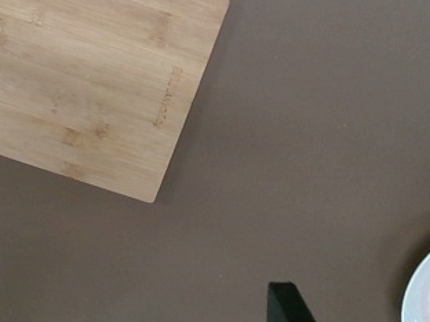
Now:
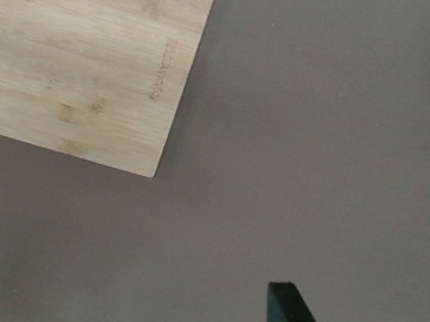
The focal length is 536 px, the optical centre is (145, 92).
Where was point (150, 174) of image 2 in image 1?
[151, 199]
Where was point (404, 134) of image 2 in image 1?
[400, 167]
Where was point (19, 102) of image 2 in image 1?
[24, 124]
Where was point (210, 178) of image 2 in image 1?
[209, 205]
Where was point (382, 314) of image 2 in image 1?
out of view
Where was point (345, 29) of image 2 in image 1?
[345, 64]
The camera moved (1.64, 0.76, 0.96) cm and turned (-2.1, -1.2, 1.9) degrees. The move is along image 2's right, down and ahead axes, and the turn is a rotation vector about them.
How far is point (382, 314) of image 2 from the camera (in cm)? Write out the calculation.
In image 1: out of view, so can't triangulate
Depth by eye: about 64.0 cm
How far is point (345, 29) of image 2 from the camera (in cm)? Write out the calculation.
In image 1: (345, 64)
Lens distortion: small
Corrected for the turn = (345, 64) rotated by (2.1, 1.2, -1.9) degrees = (357, 37)
Parallax in x = 357 - 345 = 12 px
Pixels from centre = 357 - 145 = 212 px
Depth = (focal length * move right - pixels from centre * move ahead) / parallax = (536 * 1.64 - 212 * 0.96) / 12 = (879.04 - 203.52) / 12 = 675.52 / 12 = 56.3 cm
